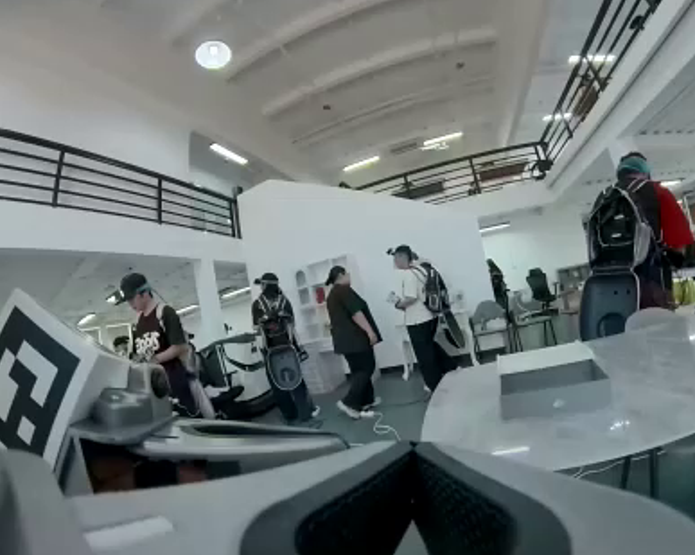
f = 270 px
1. What distance separates point (385, 148) from the camera? Report lengths in meters.
7.39 meters
2. How far does the camera sit from point (492, 446)? Report lengths in meters.
0.38 meters
3. Let me know the depth of point (239, 153). Report lengths in meters.
5.90 meters
4. Kindly provide the distance between point (385, 148) and point (620, 430). Report lengths in meters.
8.16 meters
5. Need to know the nearer one: point (367, 117) or point (209, 128).
point (209, 128)
6. Kindly provide the distance between point (367, 117) and point (209, 128). Report lengths in meters.
3.67 meters
7. distance camera point (620, 430)
Report lengths in meters.
0.25 meters
8. Report the depth value at point (483, 96). Report lengths in meters.
5.85 meters
